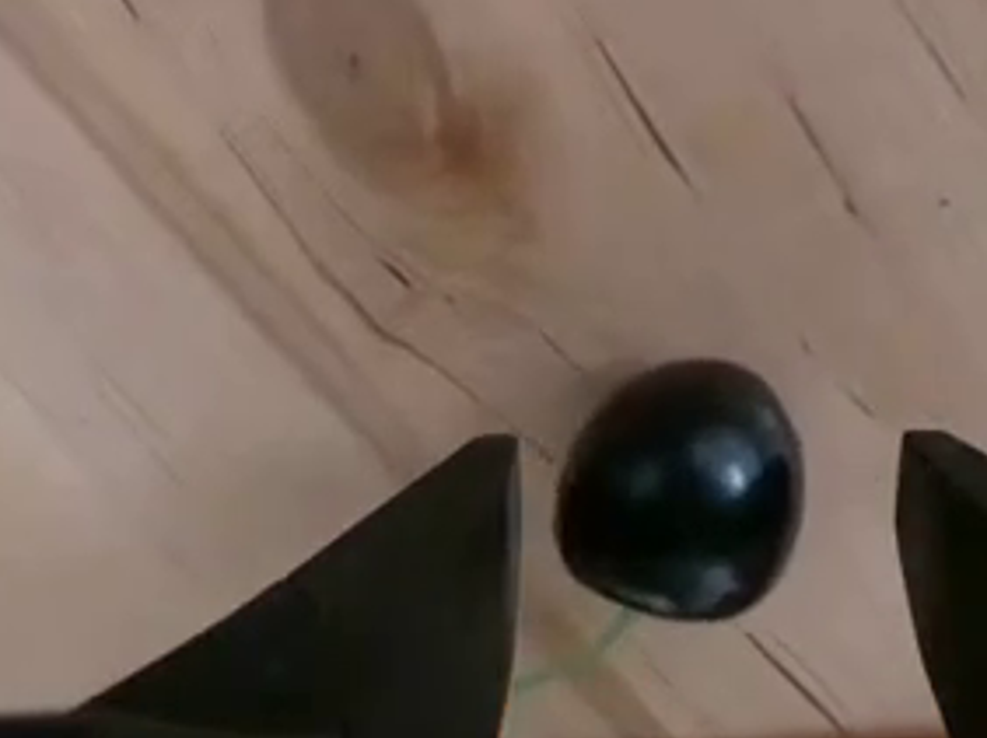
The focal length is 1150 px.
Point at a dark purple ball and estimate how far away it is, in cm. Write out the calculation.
Position in the image: (680, 494)
Opposite edges: (679, 362), (679, 620)
Apparent span = 620 - 362 = 258 px
Actual span ≈ 2.6 cm
Distance from the camera = focal length · actual span / apparent span = 1150 · 2.6 / 258 = 11.6 cm
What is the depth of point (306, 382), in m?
0.128
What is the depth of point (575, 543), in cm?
11.5
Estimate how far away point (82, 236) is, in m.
0.126
